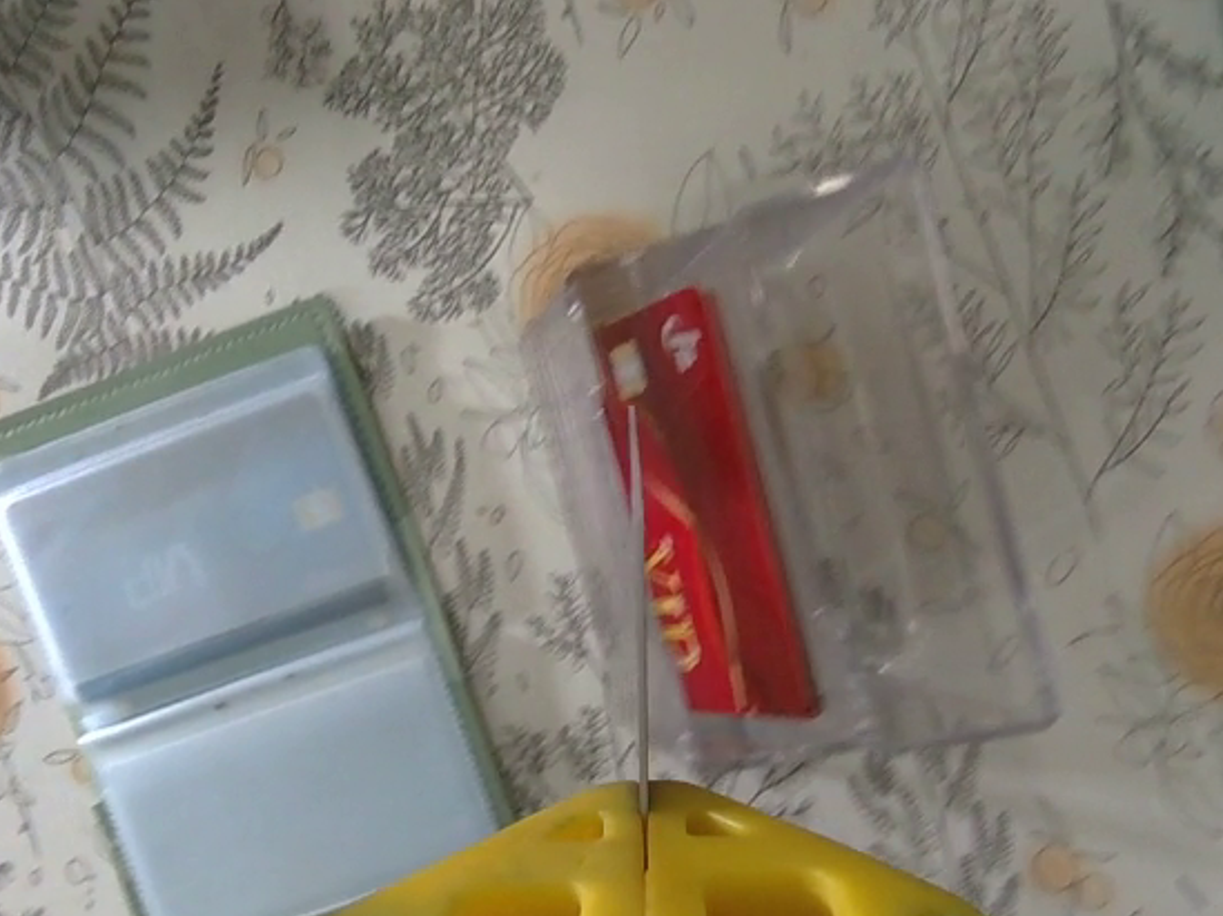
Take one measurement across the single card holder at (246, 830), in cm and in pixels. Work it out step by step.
Real span ≈ 9.8 cm
Edge pixels: (69, 717), (429, 580)
Span in pixels = sqrt((429 - 69)^2 + (717 - 580)^2) = 385 px
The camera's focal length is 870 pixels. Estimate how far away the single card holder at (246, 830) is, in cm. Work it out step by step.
Distance = focal length * real span / span in pixels = 870 * 9.8 / 385 = 22.1 cm
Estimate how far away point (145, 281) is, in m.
0.222
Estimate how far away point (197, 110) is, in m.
0.219
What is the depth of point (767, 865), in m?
0.071
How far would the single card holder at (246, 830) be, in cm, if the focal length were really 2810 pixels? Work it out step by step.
Distance = focal length * real span / span in pixels = 2810 * 9.8 / 385 = 71.5 cm
